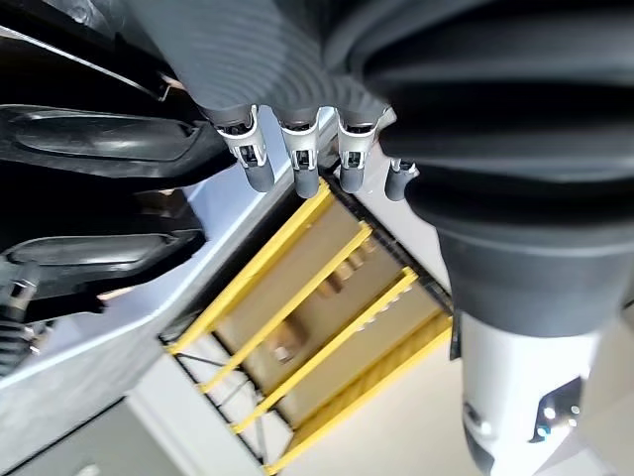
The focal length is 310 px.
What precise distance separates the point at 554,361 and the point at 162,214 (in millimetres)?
380

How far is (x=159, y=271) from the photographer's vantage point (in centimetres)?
40.0

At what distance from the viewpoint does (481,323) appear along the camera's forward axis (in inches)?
3.30

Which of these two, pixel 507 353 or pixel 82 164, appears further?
pixel 82 164

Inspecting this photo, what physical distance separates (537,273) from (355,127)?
101mm

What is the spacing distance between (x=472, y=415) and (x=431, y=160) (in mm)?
88

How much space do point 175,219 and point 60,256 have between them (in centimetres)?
11.8

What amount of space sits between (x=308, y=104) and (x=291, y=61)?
0.017m

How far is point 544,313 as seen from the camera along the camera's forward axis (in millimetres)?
71

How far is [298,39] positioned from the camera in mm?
73

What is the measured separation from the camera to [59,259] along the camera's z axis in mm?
283

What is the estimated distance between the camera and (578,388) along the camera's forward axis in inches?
3.40

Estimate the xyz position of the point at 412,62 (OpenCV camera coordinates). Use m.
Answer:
(0.016, -0.035, 0.057)

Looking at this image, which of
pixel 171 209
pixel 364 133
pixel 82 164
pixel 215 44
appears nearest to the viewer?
pixel 215 44

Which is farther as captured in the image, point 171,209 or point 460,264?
point 171,209

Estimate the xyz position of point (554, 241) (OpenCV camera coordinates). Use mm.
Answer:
(43, -3, 59)

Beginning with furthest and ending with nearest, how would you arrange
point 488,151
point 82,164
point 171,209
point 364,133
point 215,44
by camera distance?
point 171,209, point 82,164, point 364,133, point 215,44, point 488,151

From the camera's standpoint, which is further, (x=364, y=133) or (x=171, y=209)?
(x=171, y=209)

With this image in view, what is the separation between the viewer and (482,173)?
0.063 metres

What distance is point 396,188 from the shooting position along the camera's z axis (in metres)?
0.167

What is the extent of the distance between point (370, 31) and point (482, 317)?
0.071 metres

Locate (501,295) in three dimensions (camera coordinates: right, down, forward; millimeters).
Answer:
(42, 9, 74)

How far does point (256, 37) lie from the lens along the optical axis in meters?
0.074
